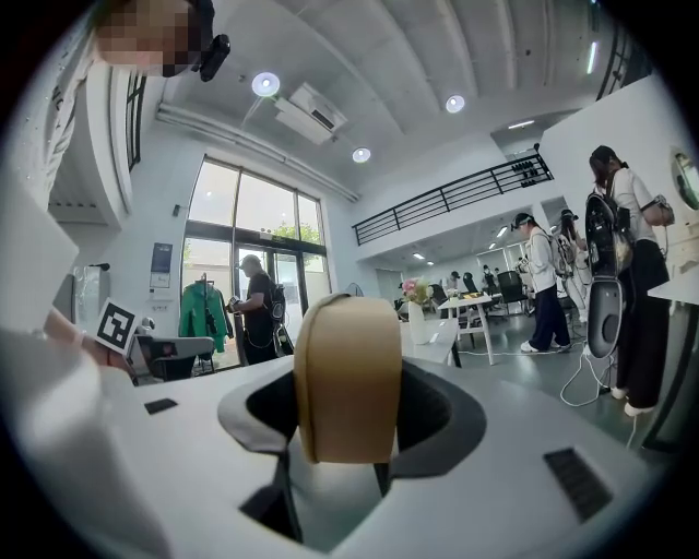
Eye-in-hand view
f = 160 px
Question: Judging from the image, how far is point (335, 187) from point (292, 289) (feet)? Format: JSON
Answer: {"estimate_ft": 11.1}

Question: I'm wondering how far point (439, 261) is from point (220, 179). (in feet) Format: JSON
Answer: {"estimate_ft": 24.6}

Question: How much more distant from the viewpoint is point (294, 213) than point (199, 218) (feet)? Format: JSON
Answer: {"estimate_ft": 5.9}

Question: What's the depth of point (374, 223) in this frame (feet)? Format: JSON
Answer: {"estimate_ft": 16.6}

